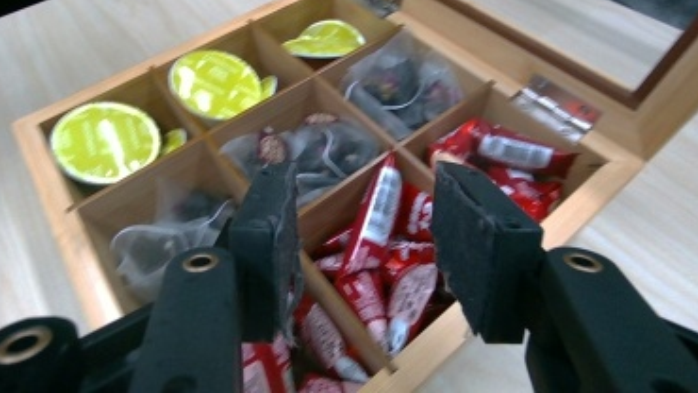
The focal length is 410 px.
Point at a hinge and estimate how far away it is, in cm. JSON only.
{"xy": [382, 0], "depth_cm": 27.4}
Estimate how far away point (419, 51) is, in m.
0.242
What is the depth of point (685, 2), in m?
1.417
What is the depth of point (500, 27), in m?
0.223
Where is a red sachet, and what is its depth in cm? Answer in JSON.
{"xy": [366, 252], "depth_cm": 17.4}
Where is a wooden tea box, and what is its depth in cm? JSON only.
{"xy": [629, 114], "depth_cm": 18.7}
